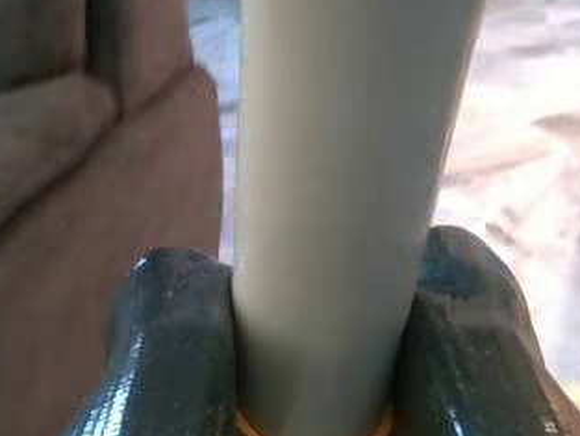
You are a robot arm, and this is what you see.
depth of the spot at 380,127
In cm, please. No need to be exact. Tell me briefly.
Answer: The range from the camera to the spot at 380,127 is 7 cm.
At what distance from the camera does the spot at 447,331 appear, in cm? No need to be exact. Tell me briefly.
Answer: From the lens, the spot at 447,331 is about 8 cm away.
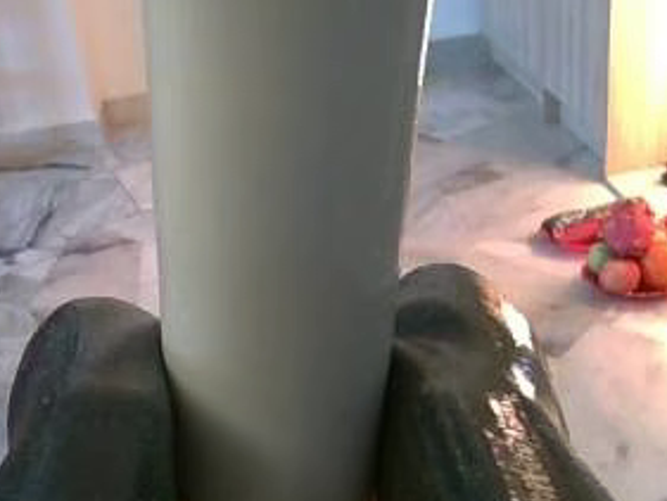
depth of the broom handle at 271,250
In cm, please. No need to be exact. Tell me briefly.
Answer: The range from the camera to the broom handle at 271,250 is 7 cm.
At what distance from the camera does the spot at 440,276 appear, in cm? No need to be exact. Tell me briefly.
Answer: From the lens, the spot at 440,276 is about 11 cm away.
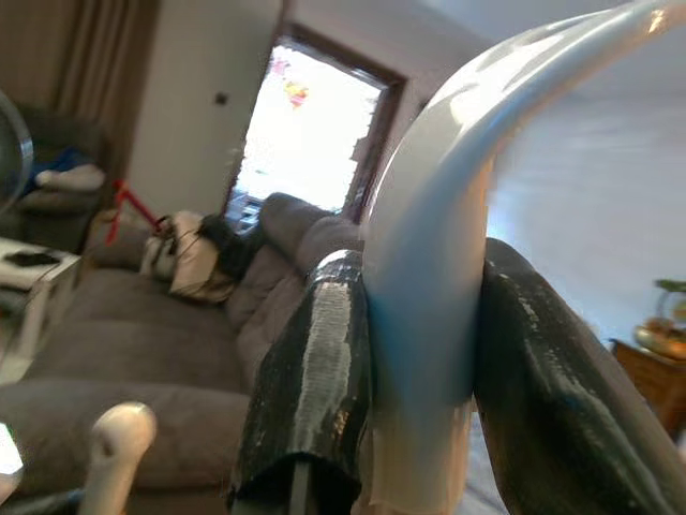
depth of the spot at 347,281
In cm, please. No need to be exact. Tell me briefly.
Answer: The range from the camera to the spot at 347,281 is 7 cm.
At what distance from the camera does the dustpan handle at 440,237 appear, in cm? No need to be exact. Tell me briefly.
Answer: From the lens, the dustpan handle at 440,237 is about 7 cm away.
